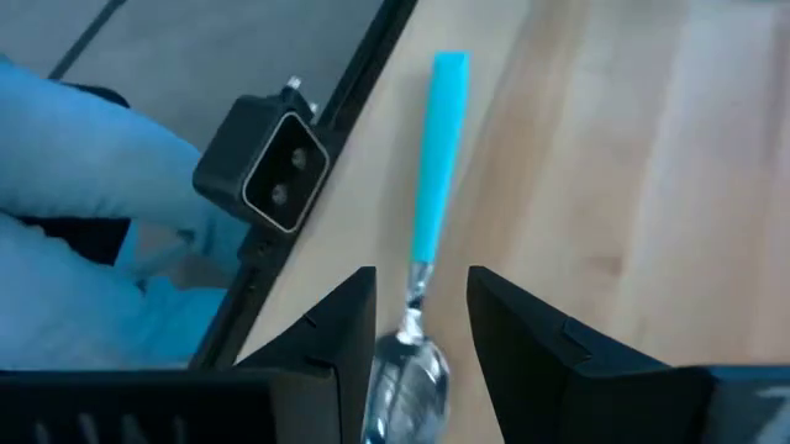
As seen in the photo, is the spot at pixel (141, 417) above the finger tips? Nope.
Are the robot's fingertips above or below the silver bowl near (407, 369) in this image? In the image, the robot's fingertips are above the silver bowl near (407, 369).
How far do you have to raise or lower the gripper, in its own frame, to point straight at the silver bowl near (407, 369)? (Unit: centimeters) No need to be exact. The gripper should go 5 centimeters down.
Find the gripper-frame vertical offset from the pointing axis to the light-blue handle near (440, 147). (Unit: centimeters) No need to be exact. It's 2 centimeters up.
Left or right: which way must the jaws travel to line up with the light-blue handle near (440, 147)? Pretty sure it's right.
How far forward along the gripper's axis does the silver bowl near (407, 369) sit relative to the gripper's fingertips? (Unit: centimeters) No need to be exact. 3 centimeters ahead.
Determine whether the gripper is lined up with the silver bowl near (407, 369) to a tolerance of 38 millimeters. nope
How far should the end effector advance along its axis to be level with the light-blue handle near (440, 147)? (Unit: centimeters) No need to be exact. Still 10 centimeters.
